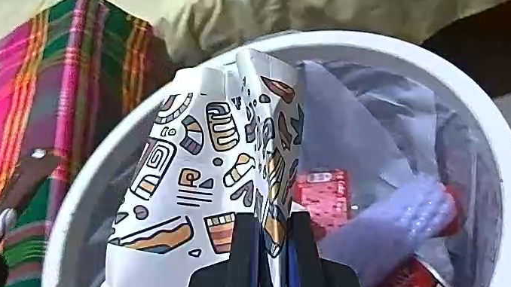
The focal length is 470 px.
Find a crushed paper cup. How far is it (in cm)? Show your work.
Location: (226, 135)
Edges: (136, 169), (291, 191)
Apparent size = √((291 − 136)² + (191 − 169)²) = 157 px
Real size ≈ 4.8 cm
Distance from the camera = focal length × real size ÷ apparent size = 470 × 4.8 ÷ 157 = 14.4 cm
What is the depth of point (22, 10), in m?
0.801
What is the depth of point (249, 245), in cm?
10.6
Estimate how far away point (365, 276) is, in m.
0.188
